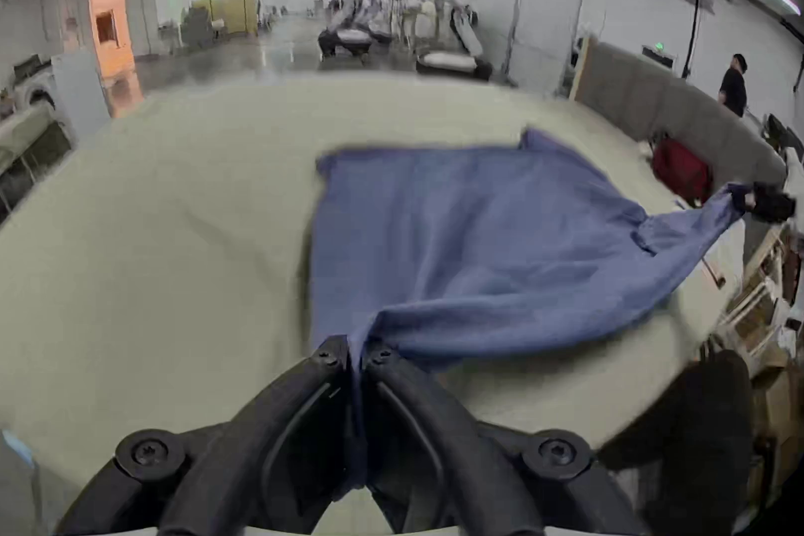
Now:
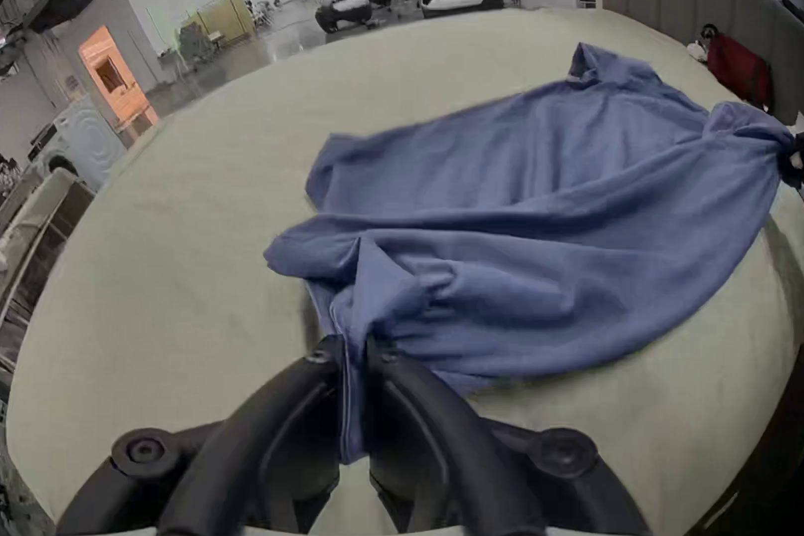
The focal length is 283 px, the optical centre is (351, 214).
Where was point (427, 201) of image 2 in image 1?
[394, 196]
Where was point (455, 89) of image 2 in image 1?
[426, 135]
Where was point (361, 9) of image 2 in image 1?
[361, 43]
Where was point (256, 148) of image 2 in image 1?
[263, 137]
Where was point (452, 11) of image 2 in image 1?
[441, 70]
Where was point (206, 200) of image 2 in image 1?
[216, 165]
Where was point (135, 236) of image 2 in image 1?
[139, 178]
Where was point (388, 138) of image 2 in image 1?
[372, 155]
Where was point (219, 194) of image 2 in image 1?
[229, 163]
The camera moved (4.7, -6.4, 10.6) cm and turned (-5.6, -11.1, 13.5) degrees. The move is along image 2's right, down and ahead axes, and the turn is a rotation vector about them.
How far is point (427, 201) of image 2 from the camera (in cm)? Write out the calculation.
In image 1: (394, 196)
Lens distortion: small
Without the rotation = (394, 196) rotated by (5.6, 11.1, -13.5) degrees = (444, 150)
Disparity in y = 150 - 201 = -51 px
Pixels from centre = 150 - 214 = -64 px
Depth = (focal length * move down - pixels from centre * move ahead) / disparity = (283 * (-6.4) - (-64) * 10.6) / (-51) = (-1811.2 - (-678.4)) / (-51) = -1132.8 / (-51) = 22.2 cm
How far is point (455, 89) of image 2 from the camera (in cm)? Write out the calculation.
In image 1: (426, 135)
Lens distortion: too large to triangulate
Depth: about 39.4 cm
